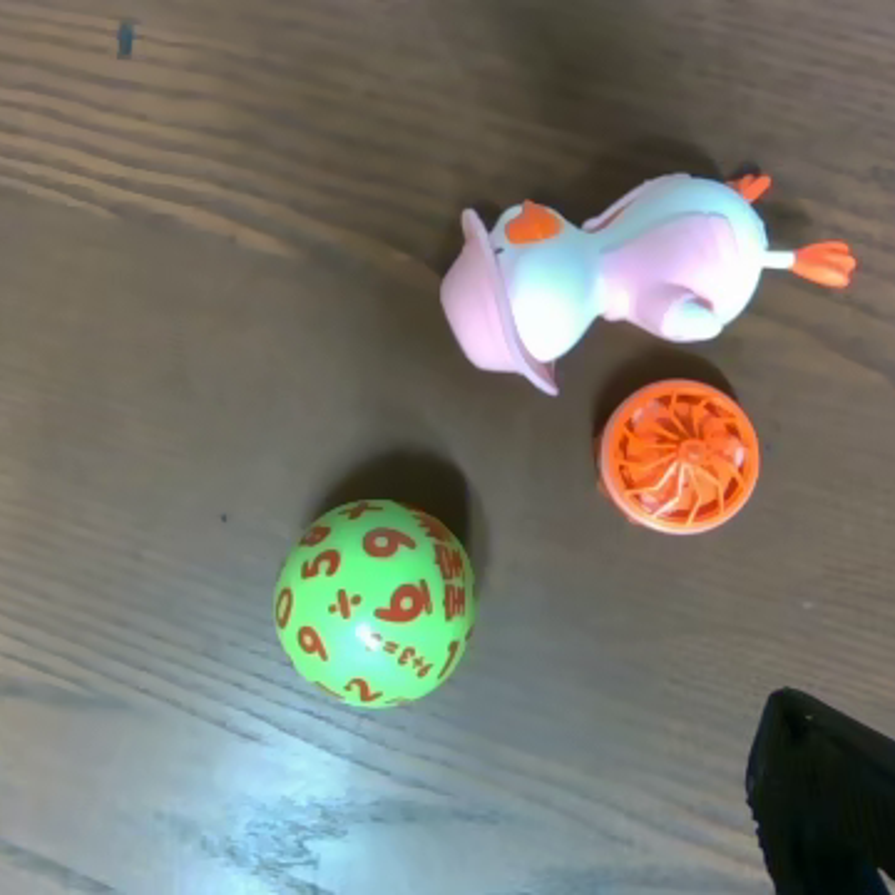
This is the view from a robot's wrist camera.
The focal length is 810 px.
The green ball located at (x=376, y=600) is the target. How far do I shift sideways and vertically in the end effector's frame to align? It's 8 millimeters right and 71 millimeters down in the gripper's frame.
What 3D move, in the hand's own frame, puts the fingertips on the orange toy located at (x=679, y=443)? In gripper coordinates, the offset from the fingertips to the orange toy located at (x=679, y=443) is 110 millimeters right, 45 millimeters down and 172 millimeters forward.
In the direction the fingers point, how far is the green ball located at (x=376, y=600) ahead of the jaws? 121 millimeters ahead.
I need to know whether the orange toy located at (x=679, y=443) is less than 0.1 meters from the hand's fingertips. No.
